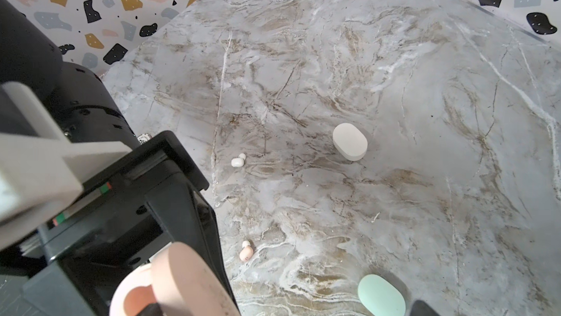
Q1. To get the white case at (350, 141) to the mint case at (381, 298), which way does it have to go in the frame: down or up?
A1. down

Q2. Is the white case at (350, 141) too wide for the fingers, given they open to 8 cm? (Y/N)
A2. N

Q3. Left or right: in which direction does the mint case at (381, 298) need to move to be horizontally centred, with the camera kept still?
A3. left

